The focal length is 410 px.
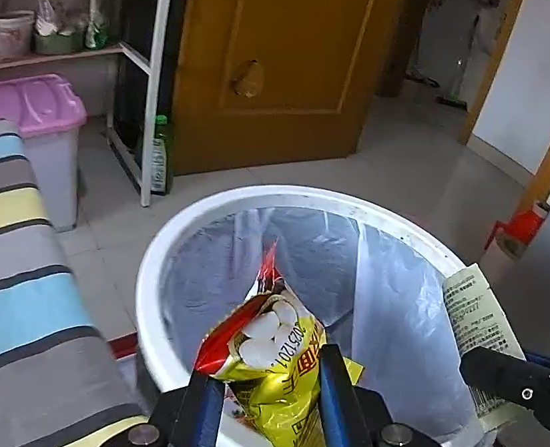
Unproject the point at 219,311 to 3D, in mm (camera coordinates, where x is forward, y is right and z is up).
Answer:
(324, -45, -71)

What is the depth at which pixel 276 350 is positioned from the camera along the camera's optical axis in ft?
0.35

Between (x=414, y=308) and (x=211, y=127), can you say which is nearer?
(x=414, y=308)

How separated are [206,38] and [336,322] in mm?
955

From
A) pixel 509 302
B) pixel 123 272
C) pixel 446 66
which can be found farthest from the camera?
pixel 446 66

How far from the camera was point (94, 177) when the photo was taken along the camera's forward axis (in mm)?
1194

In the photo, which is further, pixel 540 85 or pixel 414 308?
pixel 540 85

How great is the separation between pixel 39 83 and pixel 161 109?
1.230 feet

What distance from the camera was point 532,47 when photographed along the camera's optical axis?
6.095ft

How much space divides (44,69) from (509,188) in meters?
2.26

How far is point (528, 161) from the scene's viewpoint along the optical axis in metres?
2.10

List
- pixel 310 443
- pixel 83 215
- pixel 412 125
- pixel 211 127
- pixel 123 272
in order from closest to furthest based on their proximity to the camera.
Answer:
1. pixel 310 443
2. pixel 123 272
3. pixel 83 215
4. pixel 211 127
5. pixel 412 125

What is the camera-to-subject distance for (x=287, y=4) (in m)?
1.12

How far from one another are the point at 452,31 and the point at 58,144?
3293mm

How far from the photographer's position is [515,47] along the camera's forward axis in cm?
193.9

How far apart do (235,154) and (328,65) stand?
45.2cm

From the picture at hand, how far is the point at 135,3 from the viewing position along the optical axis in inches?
41.01

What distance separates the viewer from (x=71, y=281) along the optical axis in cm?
21.9

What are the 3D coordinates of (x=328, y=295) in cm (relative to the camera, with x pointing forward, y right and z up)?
(38.3, 5.1, -6.8)

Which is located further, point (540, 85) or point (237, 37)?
point (540, 85)

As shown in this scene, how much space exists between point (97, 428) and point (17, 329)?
72 millimetres

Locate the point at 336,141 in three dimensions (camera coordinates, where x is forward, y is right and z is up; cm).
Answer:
(160.7, 24.3, 33.0)

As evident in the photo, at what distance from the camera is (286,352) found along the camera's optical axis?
10.7 centimetres
